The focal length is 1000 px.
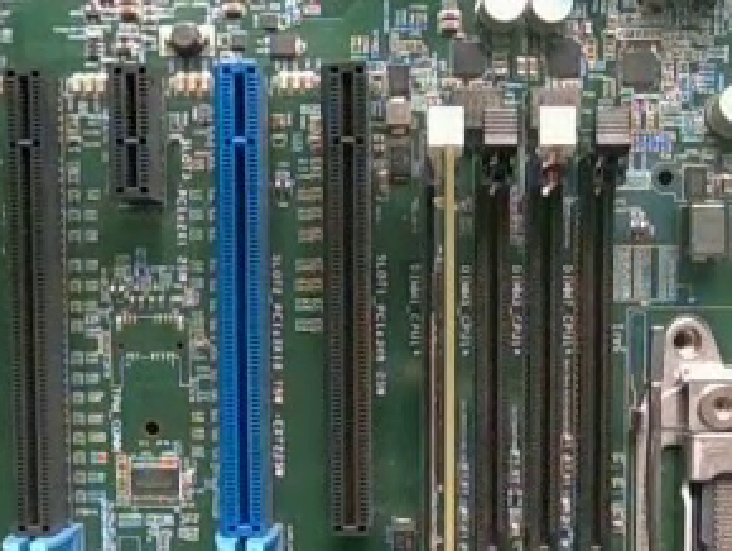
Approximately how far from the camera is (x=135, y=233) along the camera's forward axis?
0.200 m

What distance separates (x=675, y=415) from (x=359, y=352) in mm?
64

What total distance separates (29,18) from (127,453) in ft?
0.289

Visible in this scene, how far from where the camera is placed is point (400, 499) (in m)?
0.197

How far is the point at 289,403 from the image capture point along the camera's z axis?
0.649ft

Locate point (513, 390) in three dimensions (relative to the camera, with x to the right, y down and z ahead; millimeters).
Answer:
(29, 23, 196)

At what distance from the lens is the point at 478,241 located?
0.196m

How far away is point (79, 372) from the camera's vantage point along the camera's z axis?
0.199 meters

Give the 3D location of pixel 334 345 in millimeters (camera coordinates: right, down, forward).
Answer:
(-6, 14, 195)

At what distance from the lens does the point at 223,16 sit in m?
0.201

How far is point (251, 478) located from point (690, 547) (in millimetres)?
88

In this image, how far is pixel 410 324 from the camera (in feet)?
0.649

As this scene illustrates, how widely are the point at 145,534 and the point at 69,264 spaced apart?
56 mm

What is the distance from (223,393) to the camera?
191mm

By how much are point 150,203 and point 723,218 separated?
112mm

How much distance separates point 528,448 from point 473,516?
0.69 inches

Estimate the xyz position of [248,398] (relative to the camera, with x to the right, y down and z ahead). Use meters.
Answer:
(-0.023, 0.024, 0.192)

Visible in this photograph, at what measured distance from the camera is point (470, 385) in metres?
0.196
